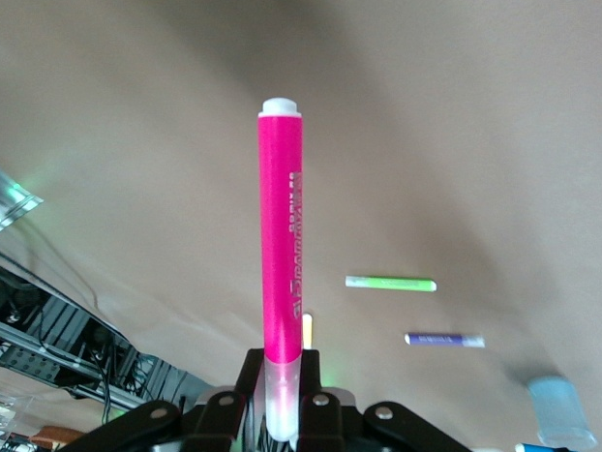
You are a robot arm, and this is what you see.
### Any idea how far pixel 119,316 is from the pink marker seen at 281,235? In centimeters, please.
Looks like 79.4cm.

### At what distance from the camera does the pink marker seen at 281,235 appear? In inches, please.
Depth: 5.1in.

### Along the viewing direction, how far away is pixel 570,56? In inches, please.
It's 12.0in away.

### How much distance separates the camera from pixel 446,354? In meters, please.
0.717m from the camera.

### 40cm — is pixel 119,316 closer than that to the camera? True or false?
False

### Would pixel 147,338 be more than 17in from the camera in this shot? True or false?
True

